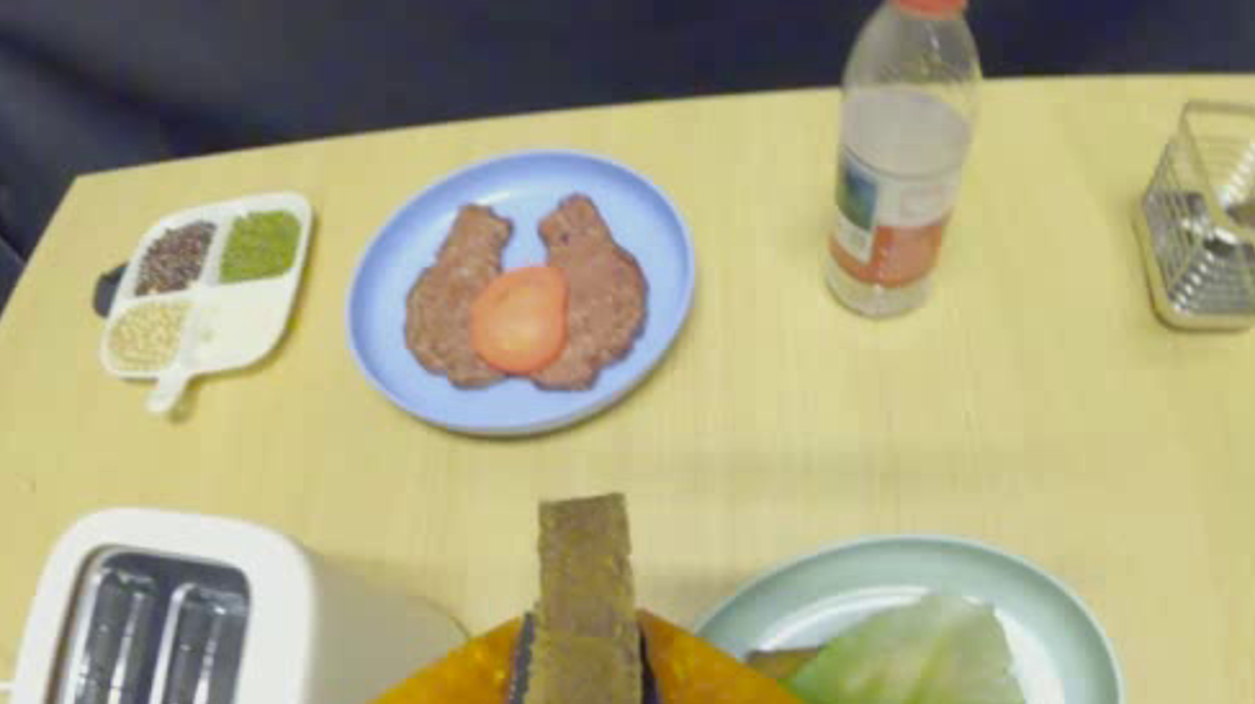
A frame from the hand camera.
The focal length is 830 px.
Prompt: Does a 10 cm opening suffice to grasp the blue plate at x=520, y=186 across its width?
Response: nope

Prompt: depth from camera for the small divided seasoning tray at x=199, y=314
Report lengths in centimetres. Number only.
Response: 51.0

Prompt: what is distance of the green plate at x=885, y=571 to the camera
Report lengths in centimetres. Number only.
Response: 32.8

